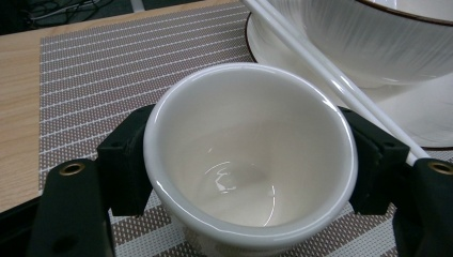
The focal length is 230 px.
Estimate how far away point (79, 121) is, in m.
0.154
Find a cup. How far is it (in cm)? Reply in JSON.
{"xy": [248, 155], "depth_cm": 12.6}
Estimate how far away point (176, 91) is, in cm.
8.8
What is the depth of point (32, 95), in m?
0.166
